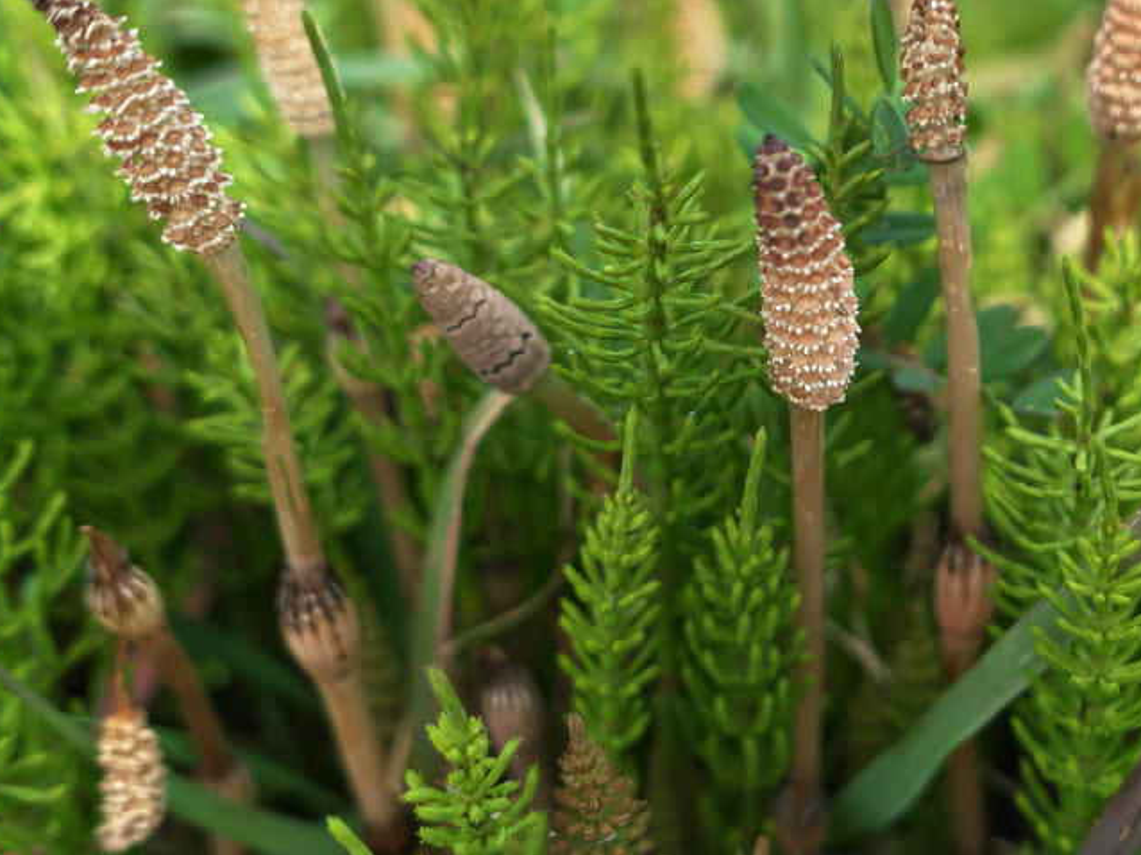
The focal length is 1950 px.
depth offset the long narrow leaf @ (1000, 673) relative to the immature spore cone @ (802, 283) (cm): 3.6
the horsetail spore cone @ (805, 387) depth (cm): 22.9
estimated 3D distance, pixel (802, 235) to the immature spore cone @ (802, 283) (cm): 0.6
